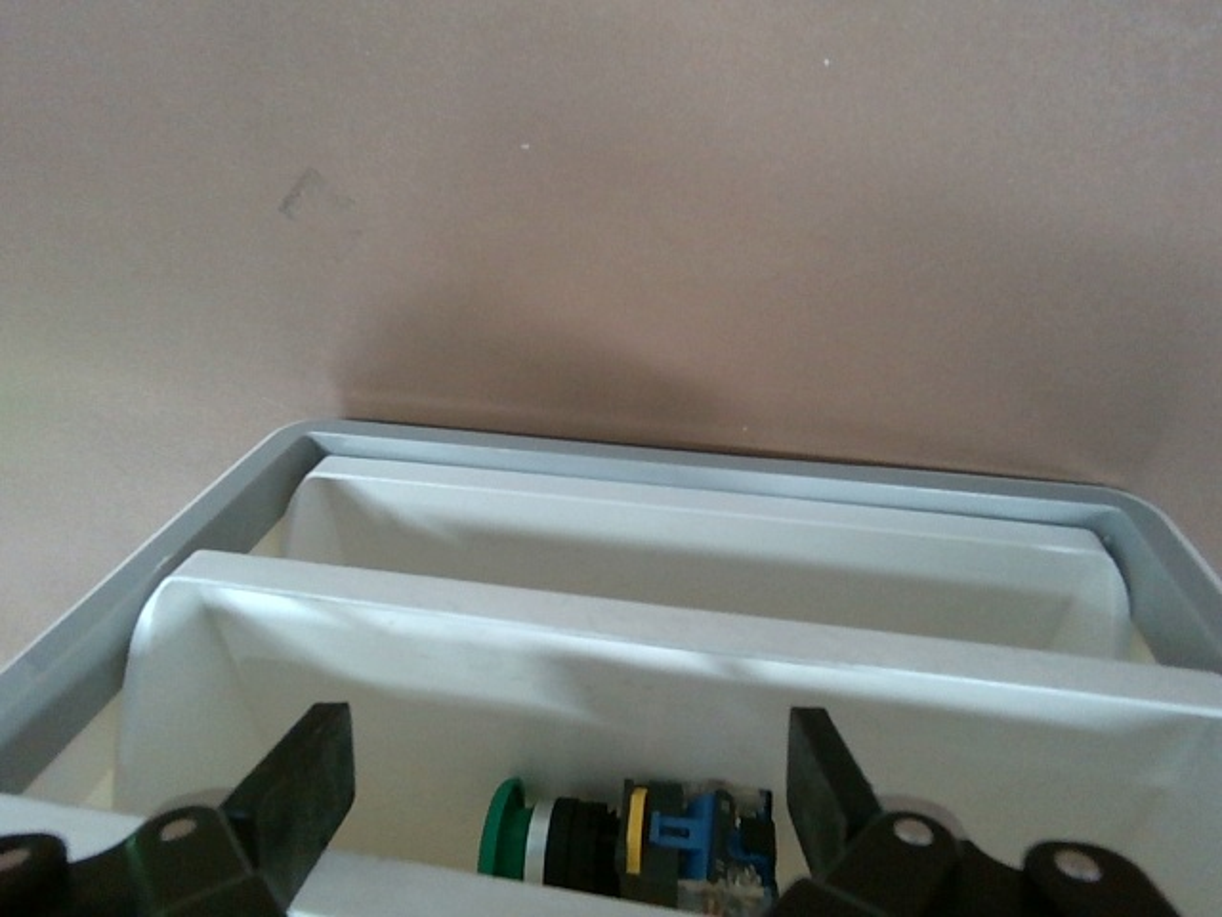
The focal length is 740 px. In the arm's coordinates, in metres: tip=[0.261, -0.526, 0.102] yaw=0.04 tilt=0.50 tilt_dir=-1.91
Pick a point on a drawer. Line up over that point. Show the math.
Drawer: pixel (631, 652)
Spot straight below the gripper: (589, 681)
Offset right in the image ~ 0.012 m
Offset up in the image ~ 0.014 m
Image right, in the arm's axes = (cos(yaw), sin(yaw)) = (cos(0.04), sin(0.04)) = (0.999, 0.040)
Image up, in the arm's axes = (-sin(yaw), cos(yaw)) = (-0.040, 0.999)
Move = offset right * image right + offset up * image up = 0.012 * (0.999, 0.040) + 0.014 * (-0.040, 0.999) = (0.011, 0.014) m
Target = tip + move = (0.261, -0.526) + (0.011, 0.014) = (0.272, -0.512) m
Distance to move = sqrt(0.011**2 + 0.014**2) = 0.018 m
Lined up already (within 0.02 m)? 0.018 < 0.02, so yes
